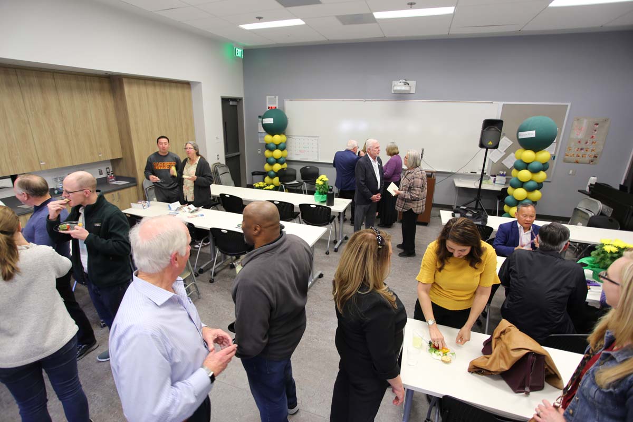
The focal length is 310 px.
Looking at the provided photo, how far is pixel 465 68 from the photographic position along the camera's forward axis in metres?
6.07

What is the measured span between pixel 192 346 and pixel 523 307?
7.04 ft

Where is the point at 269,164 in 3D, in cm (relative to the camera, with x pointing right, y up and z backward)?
(-112, 112, -730)

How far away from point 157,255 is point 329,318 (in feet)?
8.01

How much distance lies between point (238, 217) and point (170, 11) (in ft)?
10.6

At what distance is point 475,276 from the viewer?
6.46ft

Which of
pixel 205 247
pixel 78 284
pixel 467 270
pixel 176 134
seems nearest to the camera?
pixel 467 270

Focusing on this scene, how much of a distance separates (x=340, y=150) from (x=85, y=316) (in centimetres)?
579

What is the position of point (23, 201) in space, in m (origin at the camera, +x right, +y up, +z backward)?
(-2.28, 0.08, -2.37)

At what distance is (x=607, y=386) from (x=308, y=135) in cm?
701

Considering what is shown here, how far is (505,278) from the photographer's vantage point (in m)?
2.29

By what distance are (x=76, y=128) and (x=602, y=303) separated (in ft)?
21.2

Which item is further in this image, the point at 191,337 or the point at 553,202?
the point at 553,202

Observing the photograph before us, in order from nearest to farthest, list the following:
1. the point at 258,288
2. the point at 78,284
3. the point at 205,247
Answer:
the point at 258,288 → the point at 78,284 → the point at 205,247

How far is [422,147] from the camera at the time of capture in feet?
22.0

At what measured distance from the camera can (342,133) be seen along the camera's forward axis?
716cm

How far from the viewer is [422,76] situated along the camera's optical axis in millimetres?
6352

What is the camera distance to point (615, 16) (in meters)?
4.48

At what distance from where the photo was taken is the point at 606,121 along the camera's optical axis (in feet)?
18.6

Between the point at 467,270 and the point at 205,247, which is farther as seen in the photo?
the point at 205,247

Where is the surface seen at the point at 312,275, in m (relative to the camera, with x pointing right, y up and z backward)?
(-0.06, -0.84, -3.98)

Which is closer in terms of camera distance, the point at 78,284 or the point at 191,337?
the point at 191,337

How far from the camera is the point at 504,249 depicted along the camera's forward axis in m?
3.03
